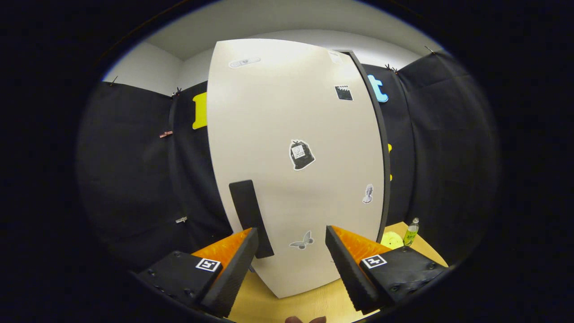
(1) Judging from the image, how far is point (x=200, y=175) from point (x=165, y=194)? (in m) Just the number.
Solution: 0.307
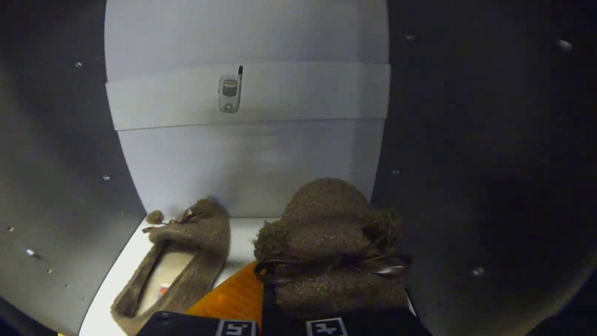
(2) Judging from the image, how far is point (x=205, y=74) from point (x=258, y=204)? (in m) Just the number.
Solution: 0.204
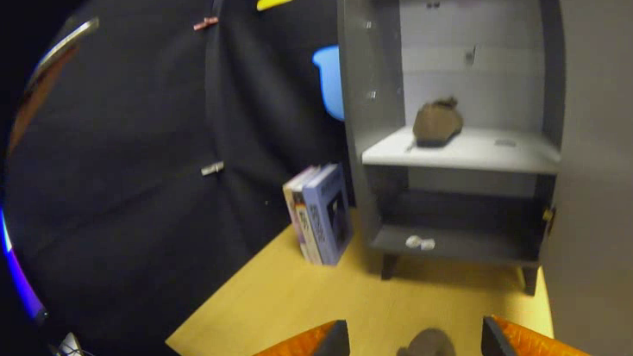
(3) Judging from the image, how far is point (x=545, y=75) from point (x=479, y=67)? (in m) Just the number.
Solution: 0.163
